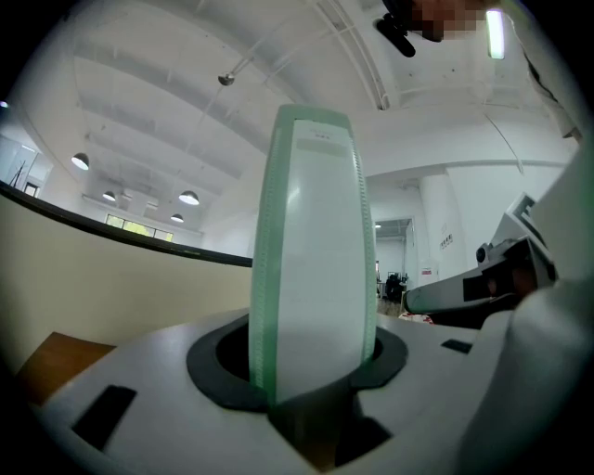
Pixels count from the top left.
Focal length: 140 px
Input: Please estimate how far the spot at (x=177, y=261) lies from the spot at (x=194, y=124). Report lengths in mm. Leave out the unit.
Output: 3505
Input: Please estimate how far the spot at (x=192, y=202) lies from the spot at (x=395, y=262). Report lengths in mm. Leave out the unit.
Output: 6797
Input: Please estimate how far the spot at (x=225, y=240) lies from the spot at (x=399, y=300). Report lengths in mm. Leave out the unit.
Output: 6497
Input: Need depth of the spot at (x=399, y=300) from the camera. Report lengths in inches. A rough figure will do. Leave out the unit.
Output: 175
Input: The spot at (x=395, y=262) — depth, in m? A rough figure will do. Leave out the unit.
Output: 4.71
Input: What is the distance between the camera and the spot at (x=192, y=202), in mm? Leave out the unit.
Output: 2863
